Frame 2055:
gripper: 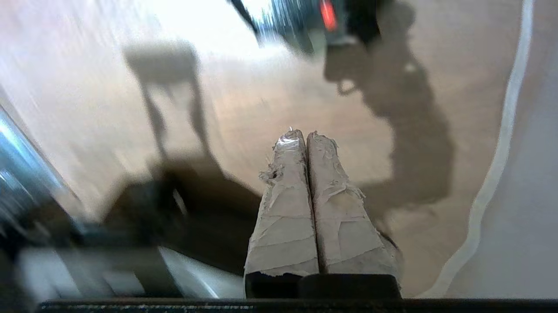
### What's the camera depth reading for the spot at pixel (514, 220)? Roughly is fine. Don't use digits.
six hundred forty-seven millimetres

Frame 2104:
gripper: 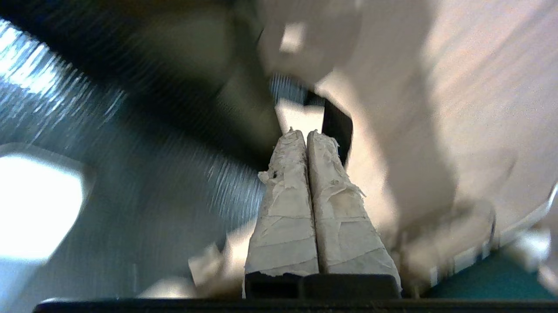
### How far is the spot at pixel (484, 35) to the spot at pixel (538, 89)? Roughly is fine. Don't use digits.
one hundred forty-four millimetres

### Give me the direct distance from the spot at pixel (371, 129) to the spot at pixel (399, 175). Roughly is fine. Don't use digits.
one hundred eighteen millimetres

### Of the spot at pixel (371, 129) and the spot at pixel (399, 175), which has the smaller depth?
the spot at pixel (371, 129)

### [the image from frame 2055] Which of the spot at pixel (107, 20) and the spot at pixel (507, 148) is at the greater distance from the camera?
the spot at pixel (507, 148)

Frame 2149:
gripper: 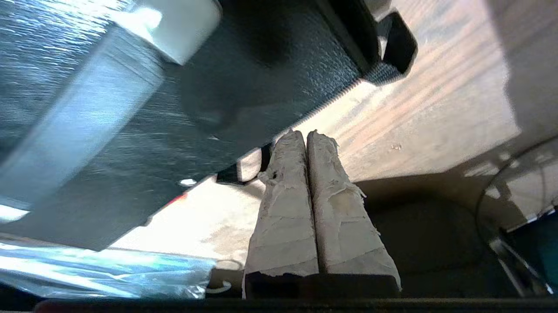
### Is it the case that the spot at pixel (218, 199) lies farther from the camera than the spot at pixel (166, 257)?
no

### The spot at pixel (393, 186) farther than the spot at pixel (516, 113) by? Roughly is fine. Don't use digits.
one hundred thirteen millimetres

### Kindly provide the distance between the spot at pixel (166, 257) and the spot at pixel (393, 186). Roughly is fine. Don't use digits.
five hundred ten millimetres

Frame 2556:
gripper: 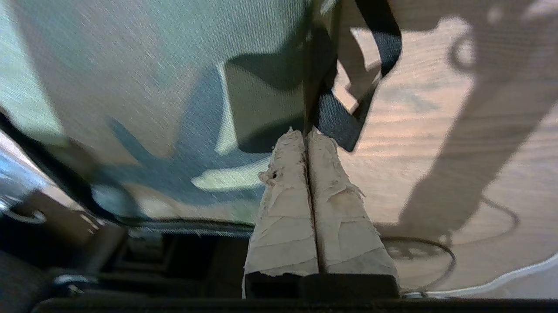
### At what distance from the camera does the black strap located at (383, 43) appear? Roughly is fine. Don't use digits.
two hundred sixty millimetres

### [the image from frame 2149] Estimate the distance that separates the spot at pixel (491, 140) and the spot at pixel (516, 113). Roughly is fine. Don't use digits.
fifty-nine millimetres

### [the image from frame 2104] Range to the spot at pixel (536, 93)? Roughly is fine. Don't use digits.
three hundred forty-five millimetres

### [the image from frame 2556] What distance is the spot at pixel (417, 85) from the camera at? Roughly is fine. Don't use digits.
two hundred ninety-nine millimetres

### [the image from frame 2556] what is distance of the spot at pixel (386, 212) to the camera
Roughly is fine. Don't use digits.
four hundred ninety-four millimetres

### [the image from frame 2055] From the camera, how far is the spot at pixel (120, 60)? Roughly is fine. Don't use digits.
five hundred twenty-five millimetres

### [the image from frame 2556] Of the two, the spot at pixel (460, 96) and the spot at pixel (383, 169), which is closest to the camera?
the spot at pixel (460, 96)

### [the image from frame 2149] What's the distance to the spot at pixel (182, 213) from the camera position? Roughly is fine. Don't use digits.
five hundred two millimetres

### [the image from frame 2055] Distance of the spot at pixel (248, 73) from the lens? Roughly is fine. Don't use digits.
five hundred twenty-one millimetres

